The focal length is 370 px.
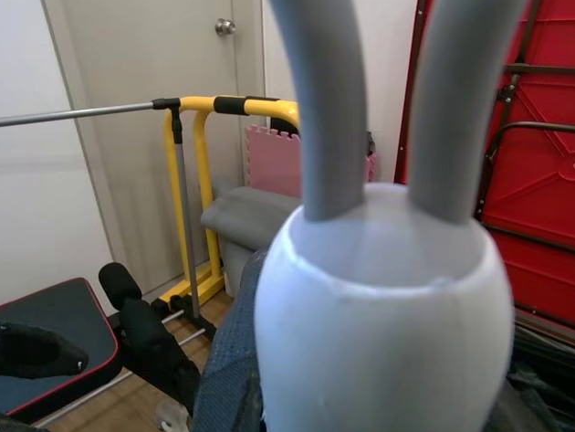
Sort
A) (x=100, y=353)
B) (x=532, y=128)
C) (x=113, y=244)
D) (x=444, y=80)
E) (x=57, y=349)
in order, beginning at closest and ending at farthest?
(x=444, y=80) < (x=57, y=349) < (x=100, y=353) < (x=532, y=128) < (x=113, y=244)

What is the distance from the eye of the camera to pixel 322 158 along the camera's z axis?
6.0 cm

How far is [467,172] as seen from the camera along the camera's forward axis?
0.060 m

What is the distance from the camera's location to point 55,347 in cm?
23.0

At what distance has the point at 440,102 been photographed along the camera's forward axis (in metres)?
0.055

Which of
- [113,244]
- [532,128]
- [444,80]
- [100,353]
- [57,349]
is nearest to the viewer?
[444,80]

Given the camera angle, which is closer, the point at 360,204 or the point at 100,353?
the point at 360,204

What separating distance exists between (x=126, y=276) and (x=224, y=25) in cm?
97.4

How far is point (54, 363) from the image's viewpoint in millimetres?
231

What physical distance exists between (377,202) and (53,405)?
68.4 centimetres

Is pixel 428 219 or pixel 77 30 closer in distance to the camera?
pixel 428 219

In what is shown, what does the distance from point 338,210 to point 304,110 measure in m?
0.018

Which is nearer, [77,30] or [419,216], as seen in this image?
[419,216]

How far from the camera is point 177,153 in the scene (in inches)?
39.20

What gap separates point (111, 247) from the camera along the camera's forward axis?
47.59 inches

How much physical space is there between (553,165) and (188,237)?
99.8cm

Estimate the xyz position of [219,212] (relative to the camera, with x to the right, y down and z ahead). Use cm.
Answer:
(-22.5, -1.2, 123.5)

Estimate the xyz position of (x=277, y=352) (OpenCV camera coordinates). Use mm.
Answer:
(-2, 23, 62)

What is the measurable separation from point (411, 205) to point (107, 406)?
48.69 inches

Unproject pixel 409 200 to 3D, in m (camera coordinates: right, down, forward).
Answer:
(0.022, -0.003, 0.066)

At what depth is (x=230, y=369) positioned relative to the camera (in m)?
0.068

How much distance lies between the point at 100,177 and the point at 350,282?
47.73 inches

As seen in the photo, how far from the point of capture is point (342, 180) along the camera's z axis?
0.201 feet
